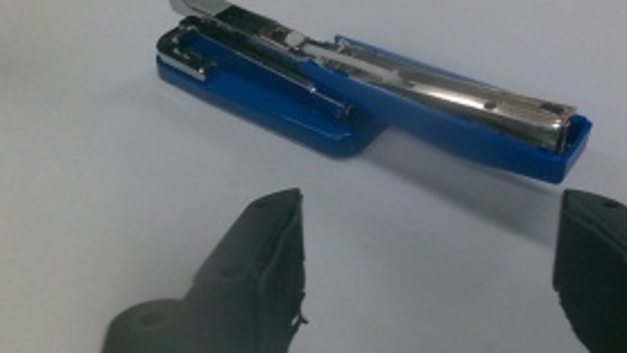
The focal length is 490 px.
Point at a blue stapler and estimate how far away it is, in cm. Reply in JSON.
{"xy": [324, 91], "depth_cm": 20.3}
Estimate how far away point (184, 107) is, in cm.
23.8
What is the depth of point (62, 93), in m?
0.253
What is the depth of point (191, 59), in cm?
23.7
